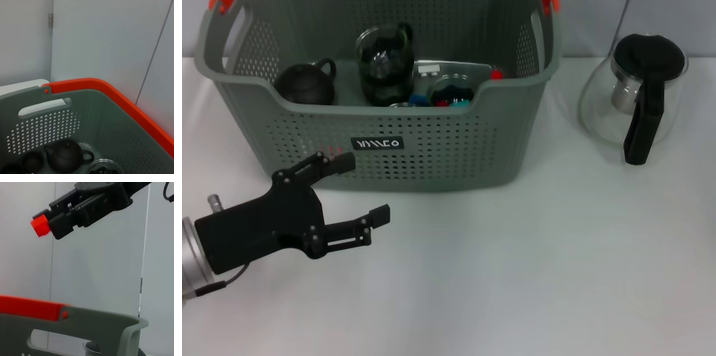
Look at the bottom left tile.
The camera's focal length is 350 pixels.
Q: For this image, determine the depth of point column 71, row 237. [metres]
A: Roughly 0.668 metres from the viewpoint.
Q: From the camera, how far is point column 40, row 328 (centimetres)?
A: Its depth is about 45.4 centimetres.
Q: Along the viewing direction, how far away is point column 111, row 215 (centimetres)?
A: Looks like 78.9 centimetres.
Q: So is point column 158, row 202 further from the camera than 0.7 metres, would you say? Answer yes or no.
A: Yes
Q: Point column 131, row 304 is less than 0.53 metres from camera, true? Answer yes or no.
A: No
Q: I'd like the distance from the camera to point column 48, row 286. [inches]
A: It's about 24.4 inches away.
